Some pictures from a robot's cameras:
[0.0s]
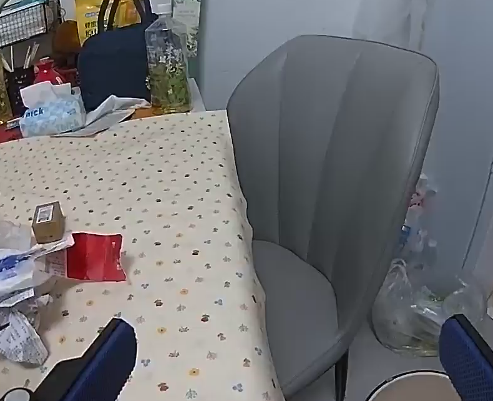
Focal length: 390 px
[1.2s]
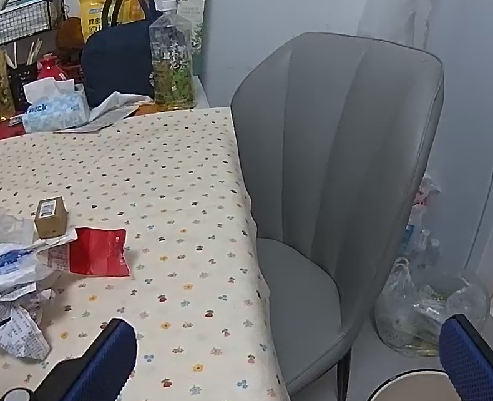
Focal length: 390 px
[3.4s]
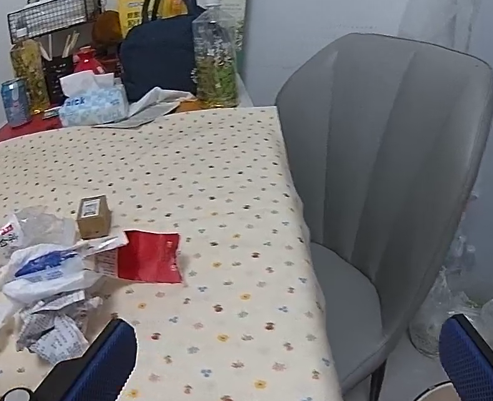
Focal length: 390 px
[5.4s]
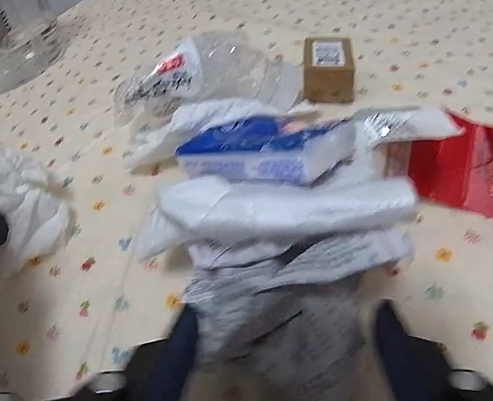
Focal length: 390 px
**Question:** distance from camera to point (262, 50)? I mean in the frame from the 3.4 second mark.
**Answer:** Around 1112 mm

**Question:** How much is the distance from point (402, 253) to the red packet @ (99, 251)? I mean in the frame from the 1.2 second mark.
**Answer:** Around 999 mm

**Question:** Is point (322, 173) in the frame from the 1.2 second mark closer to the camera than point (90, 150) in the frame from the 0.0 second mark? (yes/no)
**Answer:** No

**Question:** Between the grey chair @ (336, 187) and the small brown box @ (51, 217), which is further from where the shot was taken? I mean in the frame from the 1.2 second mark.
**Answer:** The grey chair

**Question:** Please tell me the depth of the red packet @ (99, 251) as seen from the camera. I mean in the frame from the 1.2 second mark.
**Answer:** Around 347 mm

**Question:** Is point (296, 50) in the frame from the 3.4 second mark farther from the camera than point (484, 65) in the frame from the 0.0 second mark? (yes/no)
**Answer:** Yes

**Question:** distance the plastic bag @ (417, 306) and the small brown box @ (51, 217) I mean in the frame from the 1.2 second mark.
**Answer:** Around 962 mm

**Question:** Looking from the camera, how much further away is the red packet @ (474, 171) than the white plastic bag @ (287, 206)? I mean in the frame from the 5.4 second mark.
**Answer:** Around 53 mm

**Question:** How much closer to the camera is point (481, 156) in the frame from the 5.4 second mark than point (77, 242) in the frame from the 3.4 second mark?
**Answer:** 226 mm

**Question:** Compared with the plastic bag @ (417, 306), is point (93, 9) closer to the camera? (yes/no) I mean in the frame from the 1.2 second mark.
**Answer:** Yes

